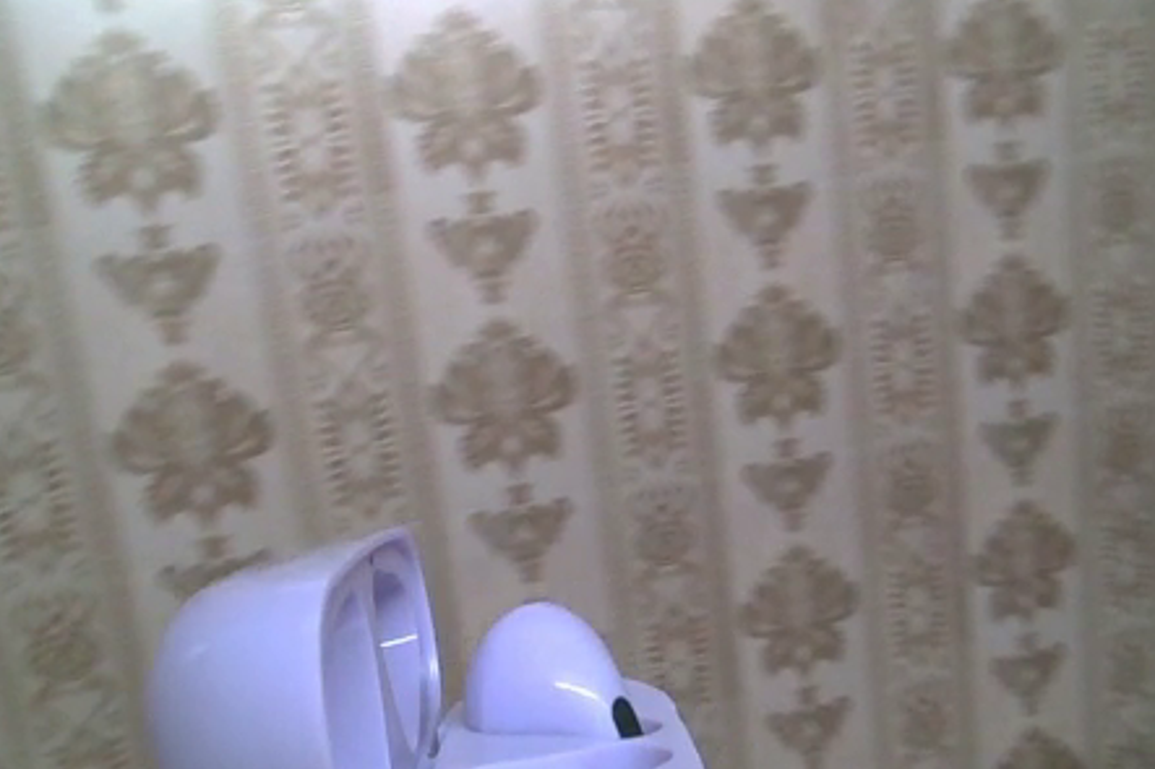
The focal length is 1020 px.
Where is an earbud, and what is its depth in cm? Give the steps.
Pixel: (540, 671)
Edge pixels: (472, 665), (617, 673)
Apparent span = sqrt((617 - 472)^2 + (673 - 665)^2) = 145 px
Actual span: about 1.2 cm
Depth = focal length * actual span / apparent span = 1020 * 1.2 / 145 = 8.4 cm
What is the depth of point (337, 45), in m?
0.435
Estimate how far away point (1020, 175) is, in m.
0.533
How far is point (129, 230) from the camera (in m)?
0.425
